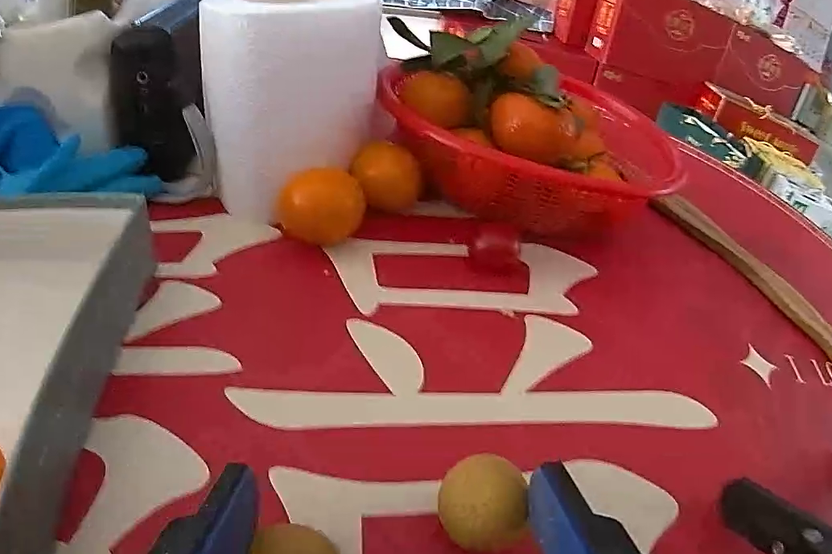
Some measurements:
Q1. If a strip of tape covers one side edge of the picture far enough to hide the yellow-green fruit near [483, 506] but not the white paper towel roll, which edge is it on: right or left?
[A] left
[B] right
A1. [B]

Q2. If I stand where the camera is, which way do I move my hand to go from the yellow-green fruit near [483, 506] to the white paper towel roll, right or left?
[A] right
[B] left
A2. [B]

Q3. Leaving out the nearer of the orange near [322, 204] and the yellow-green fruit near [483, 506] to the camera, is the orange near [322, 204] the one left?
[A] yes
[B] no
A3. [A]

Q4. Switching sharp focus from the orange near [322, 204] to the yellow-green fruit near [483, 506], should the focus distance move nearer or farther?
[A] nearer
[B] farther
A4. [A]

